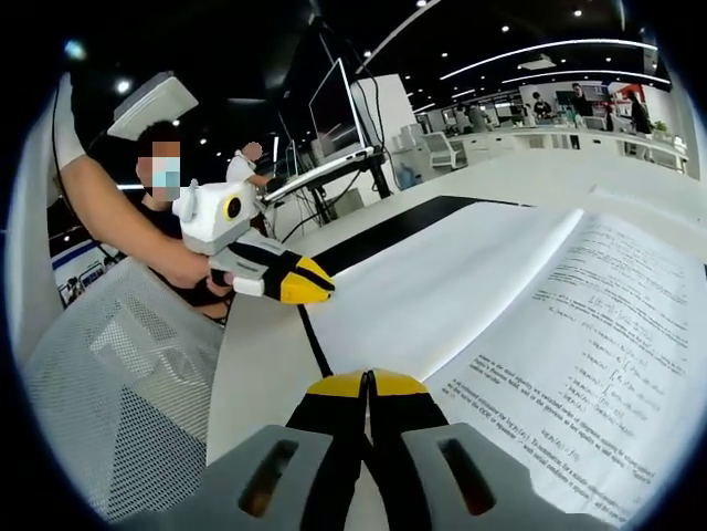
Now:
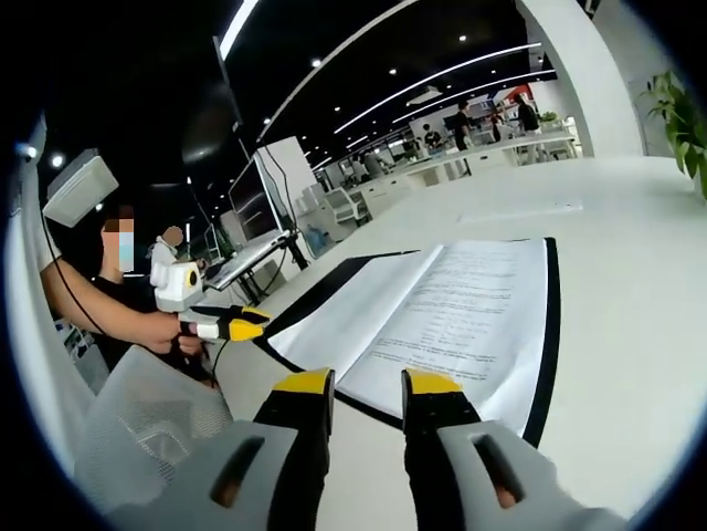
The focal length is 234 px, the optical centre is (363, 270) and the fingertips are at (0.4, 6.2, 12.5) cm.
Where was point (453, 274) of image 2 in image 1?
[613, 265]
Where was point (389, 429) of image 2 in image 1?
out of view
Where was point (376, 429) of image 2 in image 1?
out of view
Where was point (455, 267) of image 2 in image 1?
[613, 253]
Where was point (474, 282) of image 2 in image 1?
[644, 293]
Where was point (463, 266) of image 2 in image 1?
[623, 255]
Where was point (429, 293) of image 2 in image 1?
[580, 286]
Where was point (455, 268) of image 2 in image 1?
[614, 255]
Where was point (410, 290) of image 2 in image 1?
[543, 266]
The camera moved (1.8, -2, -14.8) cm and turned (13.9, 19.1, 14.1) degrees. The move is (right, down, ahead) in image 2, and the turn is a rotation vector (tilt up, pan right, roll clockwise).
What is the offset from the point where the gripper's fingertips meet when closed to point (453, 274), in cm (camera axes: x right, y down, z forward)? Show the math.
Same point in image 1: (613, 265)
Lens distortion: too large to triangulate
Estimated depth ~ 29.9 cm
Right of the camera ~ 12.1 cm
Down from the camera ~ 0.6 cm
Offset = (right, down, depth) - fingertips = (12.1, 0.6, 29.9) - (0.4, 6.2, 12.5) = (11.7, -5.6, 17.4) cm
Is that point where the fingertips would close? no
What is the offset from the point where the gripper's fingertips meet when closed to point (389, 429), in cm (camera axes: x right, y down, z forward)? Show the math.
Same point in image 1: out of view, so can't triangulate
Estimated depth ~ 16.2 cm
Right of the camera ~ 2.1 cm
Down from the camera ~ 13.3 cm
Offset = (right, down, depth) - fingertips = (2.1, 13.3, 16.2) - (0.4, 6.2, 12.5) = (1.7, 7.1, 3.7) cm
Is that point where the fingertips would close? no
